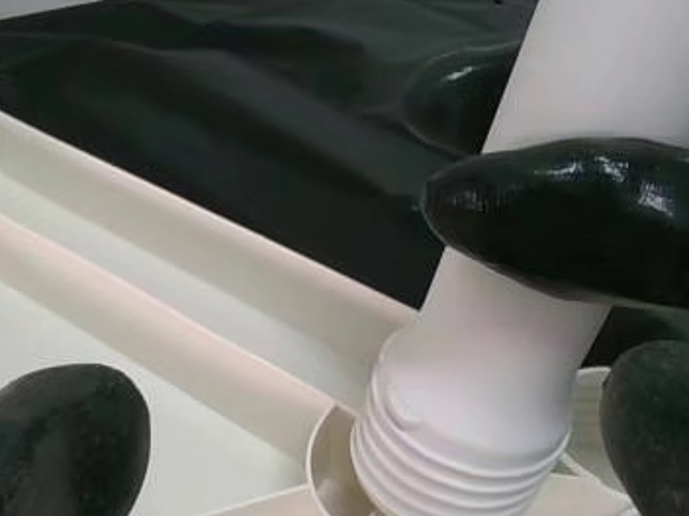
Question: Estimate depth: pixel (605, 192). Give it in inches.
Answer: Depth: 5.4 inches.

Question: Given pixel (147, 0) and pixel (153, 260), return the one closer to the camera.
Answer: It looks like pixel (153, 260) is nearer.

Question: depth from camera for pixel (347, 432)
Give it in inches.
Answer: Approximately 9.3 inches.

Question: Distance of pixel (130, 446) from camera < 9 inches?
Answer: yes

Question: Depth check: which is nearer the camera, pixel (554, 100) or pixel (517, 501)?
Answer: It looks like pixel (554, 100) is nearer.

Question: Measure how far pixel (130, 446) and pixel (347, 432) are from each other. Give it in inches.
Answer: It's about 5.8 inches.

